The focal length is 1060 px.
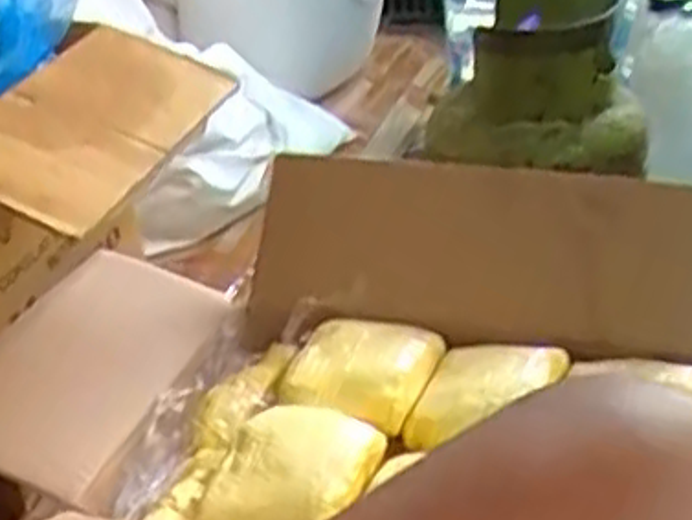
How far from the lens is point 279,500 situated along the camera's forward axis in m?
0.614

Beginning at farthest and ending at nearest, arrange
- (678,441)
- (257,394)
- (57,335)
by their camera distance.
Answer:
(57,335) > (257,394) > (678,441)

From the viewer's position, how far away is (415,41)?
7.362 feet

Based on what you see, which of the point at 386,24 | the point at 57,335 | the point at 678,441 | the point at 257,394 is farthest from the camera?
the point at 386,24

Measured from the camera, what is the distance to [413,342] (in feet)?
2.496

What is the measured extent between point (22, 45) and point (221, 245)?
0.416m

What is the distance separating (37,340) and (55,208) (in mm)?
179

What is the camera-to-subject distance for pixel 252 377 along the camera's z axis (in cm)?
78.9

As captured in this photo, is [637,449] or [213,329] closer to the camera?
[637,449]

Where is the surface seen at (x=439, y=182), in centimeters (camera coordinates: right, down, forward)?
(7.3, -6.0, 82.8)

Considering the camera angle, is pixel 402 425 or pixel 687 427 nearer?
pixel 687 427

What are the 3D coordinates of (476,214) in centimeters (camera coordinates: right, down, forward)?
(10.3, -3.6, 84.0)

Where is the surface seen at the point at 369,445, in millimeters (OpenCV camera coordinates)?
(15, 117, 664)

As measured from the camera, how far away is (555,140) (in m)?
1.385

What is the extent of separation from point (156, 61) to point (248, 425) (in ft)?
1.229

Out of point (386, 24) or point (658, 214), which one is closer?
point (658, 214)

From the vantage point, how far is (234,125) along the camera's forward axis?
60.37 inches

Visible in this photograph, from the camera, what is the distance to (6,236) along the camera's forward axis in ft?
2.682

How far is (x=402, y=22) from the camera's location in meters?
2.402

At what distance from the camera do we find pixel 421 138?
1510 mm

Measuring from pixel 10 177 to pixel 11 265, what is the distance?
0.137 m

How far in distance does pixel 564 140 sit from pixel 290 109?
17.14 inches

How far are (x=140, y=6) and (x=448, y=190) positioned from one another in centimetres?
85.5
